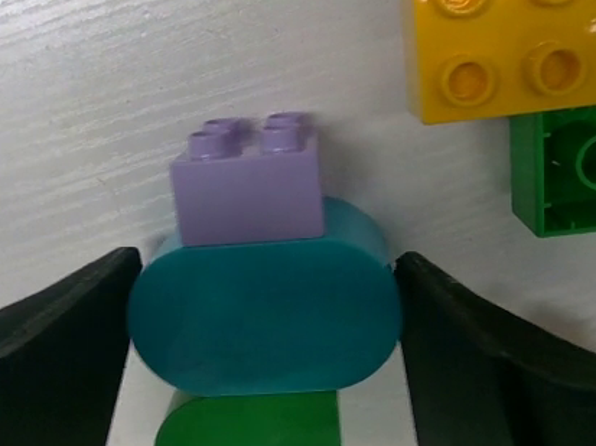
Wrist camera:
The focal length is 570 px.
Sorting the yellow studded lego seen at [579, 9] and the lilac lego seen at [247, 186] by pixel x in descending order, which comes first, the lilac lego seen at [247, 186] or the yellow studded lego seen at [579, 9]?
The yellow studded lego.
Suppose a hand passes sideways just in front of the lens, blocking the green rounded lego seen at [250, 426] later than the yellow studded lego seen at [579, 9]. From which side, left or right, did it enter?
Right.
